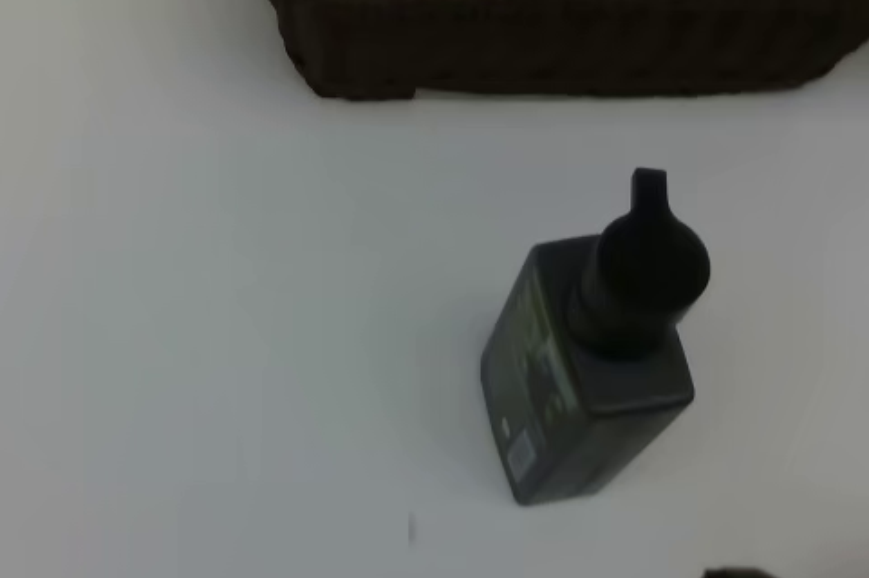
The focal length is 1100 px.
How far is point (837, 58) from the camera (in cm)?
46.7
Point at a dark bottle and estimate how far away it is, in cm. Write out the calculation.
Position in the image: (584, 363)
Edges: (529, 255), (660, 428)
Size in pixels = √((660 - 529)² + (428 - 255)²) = 217 px
Actual size ≈ 6.6 cm
Distance from the camera = focal length · actual size / size in pixels = 1100 · 6.6 / 217 = 33.5 cm
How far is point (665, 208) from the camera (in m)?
0.312
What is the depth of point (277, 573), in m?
0.403
